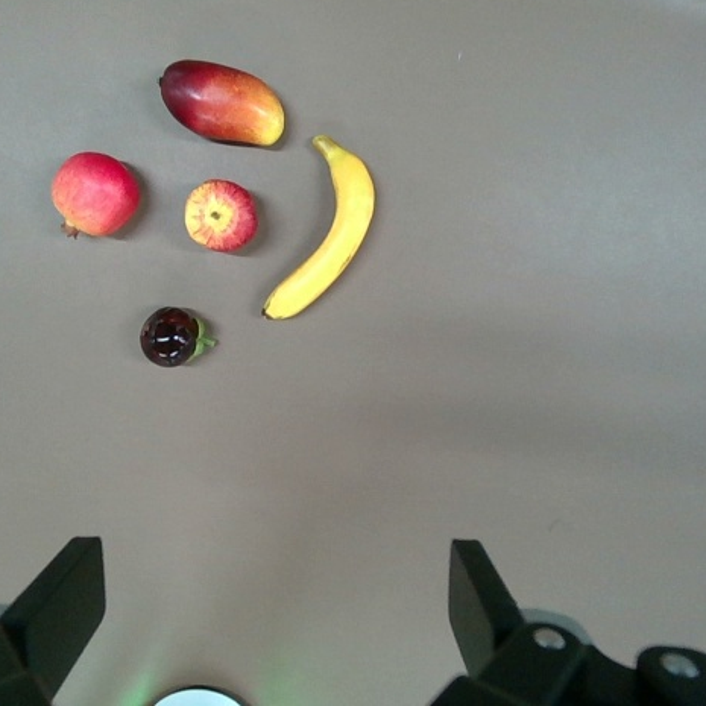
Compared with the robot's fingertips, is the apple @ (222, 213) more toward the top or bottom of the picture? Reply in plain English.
The apple @ (222, 213) is closer to the top edge than the robot's fingertips.
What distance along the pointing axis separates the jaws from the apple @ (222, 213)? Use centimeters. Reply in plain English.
Moving straight along its axis, the tool tip reaches the level of the apple @ (222, 213) after 40.4 centimeters.
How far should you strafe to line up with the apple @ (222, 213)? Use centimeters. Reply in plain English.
The lateral shift required before the jaws line up with the apple @ (222, 213) is 7.6 centimeters left.
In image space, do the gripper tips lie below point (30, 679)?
No.
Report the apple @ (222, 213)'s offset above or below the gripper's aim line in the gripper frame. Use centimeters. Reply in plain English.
For the arm to point straight at the apple @ (222, 213), its up/down shift in gripper coordinates is 15.4 centimeters up.
